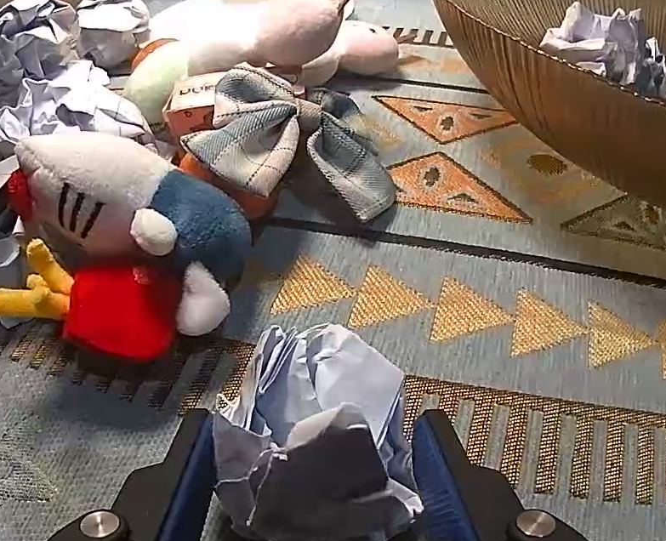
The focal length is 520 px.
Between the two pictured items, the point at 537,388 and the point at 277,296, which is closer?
the point at 537,388

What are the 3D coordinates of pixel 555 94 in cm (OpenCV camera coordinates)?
(7.3, -5.8, 15.4)

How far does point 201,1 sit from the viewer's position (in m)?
0.376

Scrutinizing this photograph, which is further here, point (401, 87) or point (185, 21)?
point (185, 21)

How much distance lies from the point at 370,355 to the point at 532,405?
0.057m

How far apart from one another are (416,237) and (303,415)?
9.8 cm

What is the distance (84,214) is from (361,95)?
0.177m

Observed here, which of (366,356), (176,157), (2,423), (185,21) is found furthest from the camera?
(185,21)

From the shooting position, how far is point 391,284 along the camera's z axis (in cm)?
18.1

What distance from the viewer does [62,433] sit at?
14.5 centimetres

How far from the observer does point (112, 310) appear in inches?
5.56

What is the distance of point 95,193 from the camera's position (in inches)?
5.59

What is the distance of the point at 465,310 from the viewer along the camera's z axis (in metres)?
0.171

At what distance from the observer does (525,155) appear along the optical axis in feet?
0.759

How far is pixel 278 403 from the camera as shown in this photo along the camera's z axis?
0.120m

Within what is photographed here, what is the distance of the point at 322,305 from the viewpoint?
17.6cm

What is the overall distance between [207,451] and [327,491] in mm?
27

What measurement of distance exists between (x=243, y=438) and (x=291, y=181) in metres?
0.137

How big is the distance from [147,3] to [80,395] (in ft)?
1.378

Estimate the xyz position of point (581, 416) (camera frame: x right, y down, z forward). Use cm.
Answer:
(7.5, 4.3, 14.0)

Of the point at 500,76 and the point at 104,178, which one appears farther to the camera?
the point at 500,76

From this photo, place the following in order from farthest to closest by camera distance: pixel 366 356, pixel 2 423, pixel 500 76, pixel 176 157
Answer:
pixel 176 157, pixel 500 76, pixel 2 423, pixel 366 356

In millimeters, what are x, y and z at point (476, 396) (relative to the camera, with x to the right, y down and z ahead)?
(43, 37, 148)
